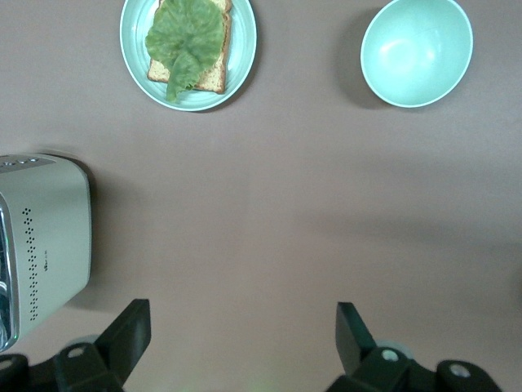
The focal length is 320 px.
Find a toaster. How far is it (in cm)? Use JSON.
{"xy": [44, 188], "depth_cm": 43.5}
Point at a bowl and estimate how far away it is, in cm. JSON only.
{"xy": [418, 41], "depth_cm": 43.0}
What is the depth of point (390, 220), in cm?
50.6
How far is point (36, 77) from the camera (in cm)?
50.3
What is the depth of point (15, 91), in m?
0.512
